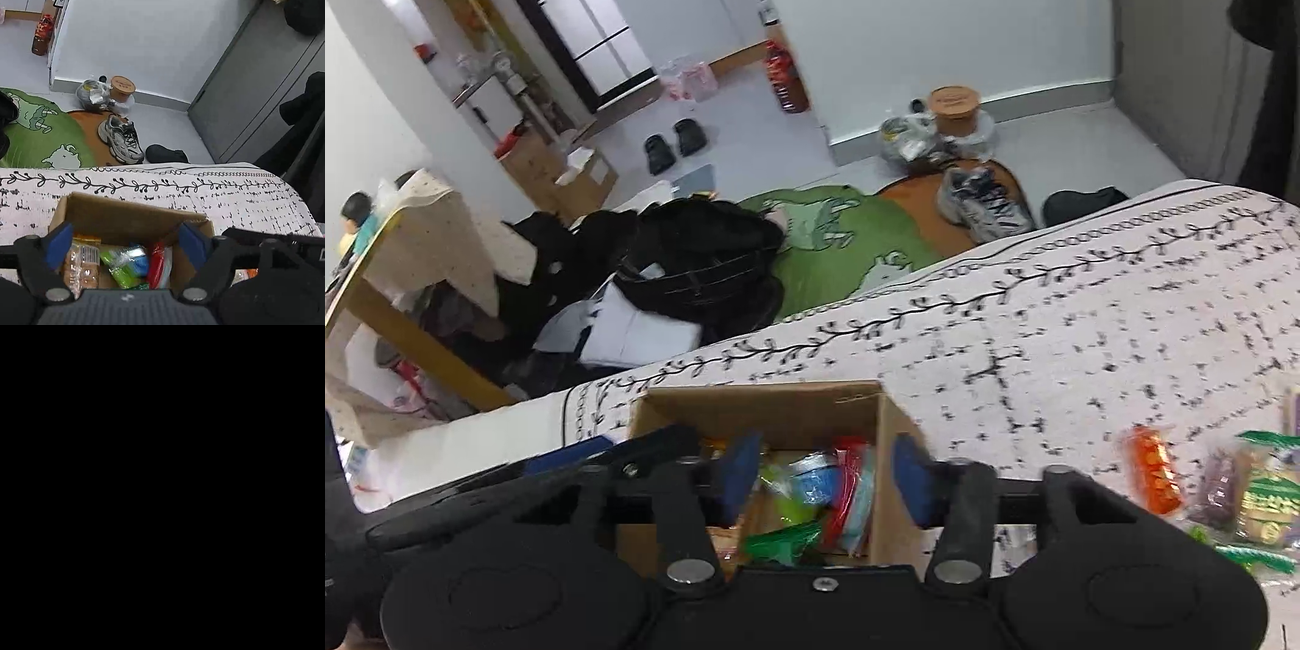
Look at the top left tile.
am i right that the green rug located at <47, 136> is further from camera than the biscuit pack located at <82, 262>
Yes.
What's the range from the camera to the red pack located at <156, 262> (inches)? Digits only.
9.9
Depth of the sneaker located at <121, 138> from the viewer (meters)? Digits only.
0.995
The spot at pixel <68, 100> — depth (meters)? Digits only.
1.141
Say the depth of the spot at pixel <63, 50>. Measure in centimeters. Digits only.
103.5
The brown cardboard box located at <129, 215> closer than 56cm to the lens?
Yes.
